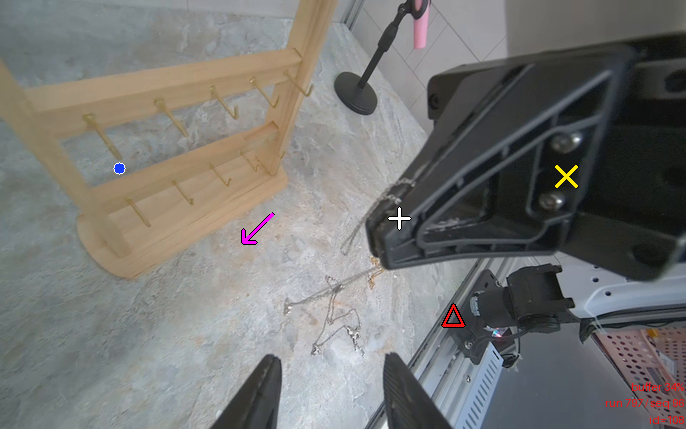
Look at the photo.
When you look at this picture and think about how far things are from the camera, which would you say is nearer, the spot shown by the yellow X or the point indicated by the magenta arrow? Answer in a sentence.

The spot shown by the yellow X is in front.

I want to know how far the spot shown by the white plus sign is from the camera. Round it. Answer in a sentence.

I'd estimate 8 centimeters.

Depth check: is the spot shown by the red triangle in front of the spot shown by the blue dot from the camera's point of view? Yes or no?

No

